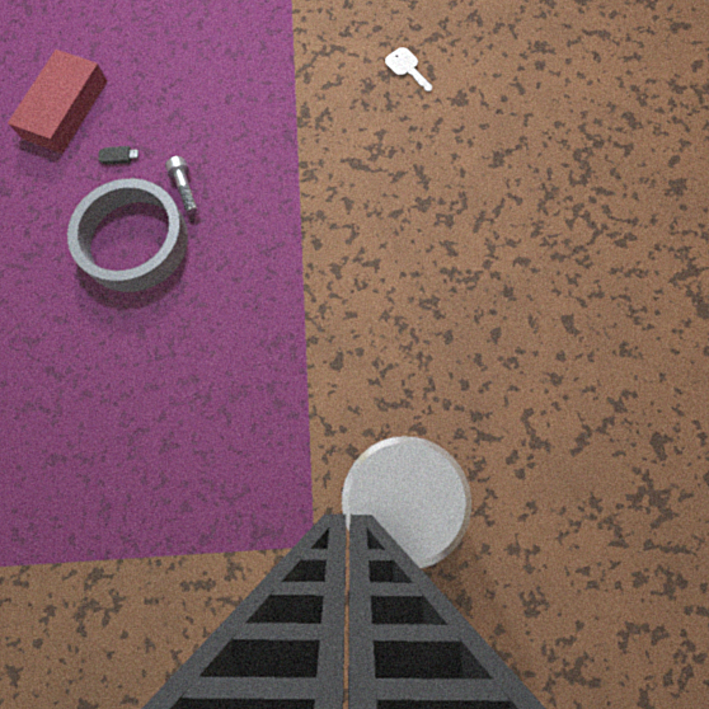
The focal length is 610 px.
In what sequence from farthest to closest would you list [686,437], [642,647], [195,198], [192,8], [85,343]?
[192,8] > [195,198] > [85,343] > [686,437] > [642,647]

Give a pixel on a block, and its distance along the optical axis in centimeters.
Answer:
(59, 101), 54.1 centimeters

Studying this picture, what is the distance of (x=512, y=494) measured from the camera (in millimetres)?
452

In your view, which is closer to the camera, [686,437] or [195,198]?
[686,437]

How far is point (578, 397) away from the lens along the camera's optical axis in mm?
471

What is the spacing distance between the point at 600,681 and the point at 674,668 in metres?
0.05

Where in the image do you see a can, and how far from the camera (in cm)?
[412, 496], 34.8 cm

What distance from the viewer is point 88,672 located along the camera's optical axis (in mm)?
430

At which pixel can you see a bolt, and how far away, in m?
(179, 173), 0.525 m

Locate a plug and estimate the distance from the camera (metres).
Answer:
[117, 155], 0.542 metres

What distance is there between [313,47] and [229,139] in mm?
122

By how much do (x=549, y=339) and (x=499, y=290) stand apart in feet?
0.18

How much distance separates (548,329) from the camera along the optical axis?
487 mm

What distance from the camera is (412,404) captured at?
1.556ft

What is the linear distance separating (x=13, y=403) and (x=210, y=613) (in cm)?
22.8

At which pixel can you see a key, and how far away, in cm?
(405, 66), 56.0 cm

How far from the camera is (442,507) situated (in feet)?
1.13

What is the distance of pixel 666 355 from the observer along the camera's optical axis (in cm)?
47.7

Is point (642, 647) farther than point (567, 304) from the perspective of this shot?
No

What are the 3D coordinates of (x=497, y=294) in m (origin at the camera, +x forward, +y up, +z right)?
(0.497, 0.049, 0.116)

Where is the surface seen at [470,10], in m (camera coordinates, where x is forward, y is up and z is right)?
(0.579, 0.324, 0.110)

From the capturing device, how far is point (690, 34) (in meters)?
0.56
